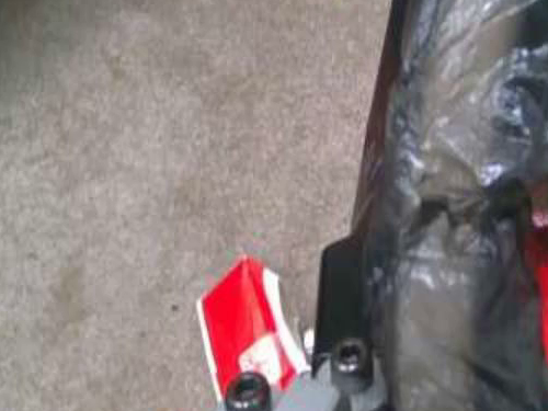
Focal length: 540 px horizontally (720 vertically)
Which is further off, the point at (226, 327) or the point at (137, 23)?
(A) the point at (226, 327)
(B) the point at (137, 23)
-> (B)
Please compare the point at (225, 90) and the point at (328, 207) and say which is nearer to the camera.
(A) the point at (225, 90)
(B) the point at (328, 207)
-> (B)
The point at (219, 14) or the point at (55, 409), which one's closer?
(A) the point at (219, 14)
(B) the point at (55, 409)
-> (B)
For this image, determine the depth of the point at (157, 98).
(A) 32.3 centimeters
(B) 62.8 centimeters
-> (B)
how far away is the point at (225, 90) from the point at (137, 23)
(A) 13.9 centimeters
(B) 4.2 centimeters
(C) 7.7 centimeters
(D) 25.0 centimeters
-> (A)
